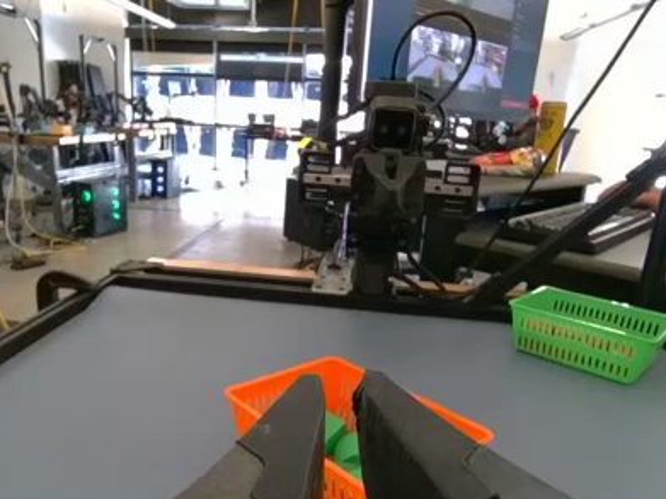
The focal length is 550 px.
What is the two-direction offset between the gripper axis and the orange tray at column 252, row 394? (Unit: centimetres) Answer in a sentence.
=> It's 4 cm left and 14 cm down.
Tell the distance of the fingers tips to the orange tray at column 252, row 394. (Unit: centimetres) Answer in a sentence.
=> It's 30 cm.
